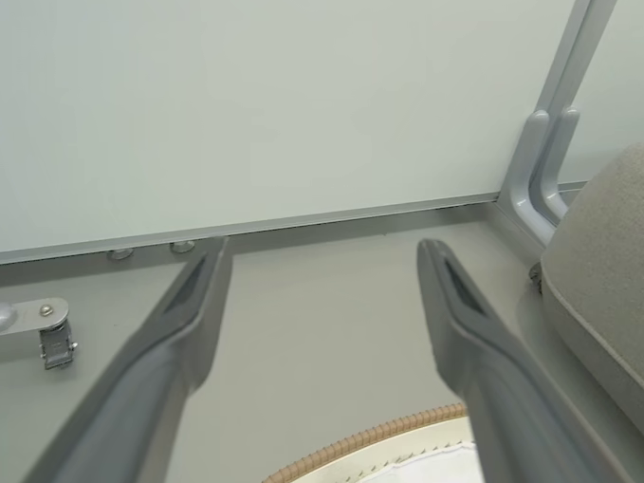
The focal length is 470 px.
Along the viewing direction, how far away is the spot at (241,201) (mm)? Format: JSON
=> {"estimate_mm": 662}
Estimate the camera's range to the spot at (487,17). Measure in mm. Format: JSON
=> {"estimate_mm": 604}
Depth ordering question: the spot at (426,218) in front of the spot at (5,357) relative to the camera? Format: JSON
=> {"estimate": false}
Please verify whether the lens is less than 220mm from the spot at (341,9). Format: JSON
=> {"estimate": false}
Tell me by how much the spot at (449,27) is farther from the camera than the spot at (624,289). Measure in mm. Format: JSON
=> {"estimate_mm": 100}
